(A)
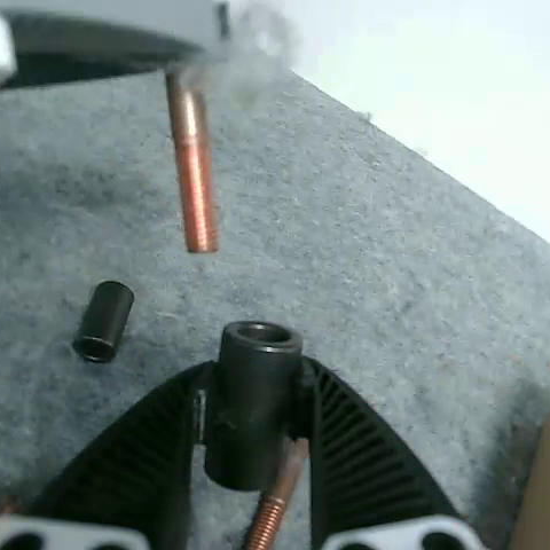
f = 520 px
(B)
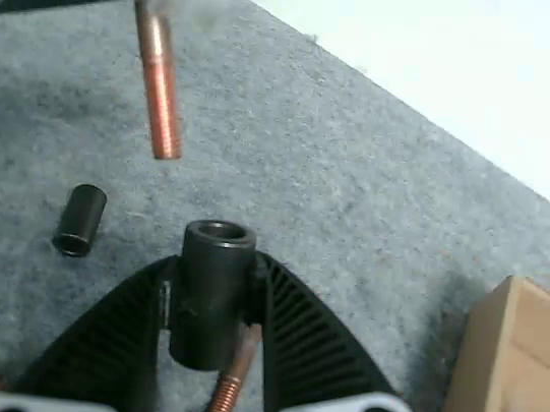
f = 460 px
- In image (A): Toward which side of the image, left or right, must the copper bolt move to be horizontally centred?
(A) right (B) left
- (A) right
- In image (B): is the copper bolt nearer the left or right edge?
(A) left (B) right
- (A) left
